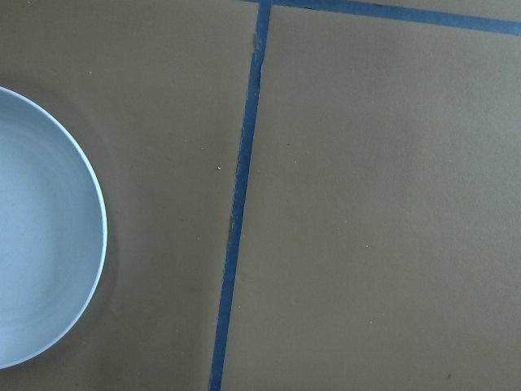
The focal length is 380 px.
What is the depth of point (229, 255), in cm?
30.9
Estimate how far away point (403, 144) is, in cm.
30.0
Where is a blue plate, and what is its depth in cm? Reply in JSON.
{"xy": [53, 217], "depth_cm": 30.4}
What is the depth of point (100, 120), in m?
0.305
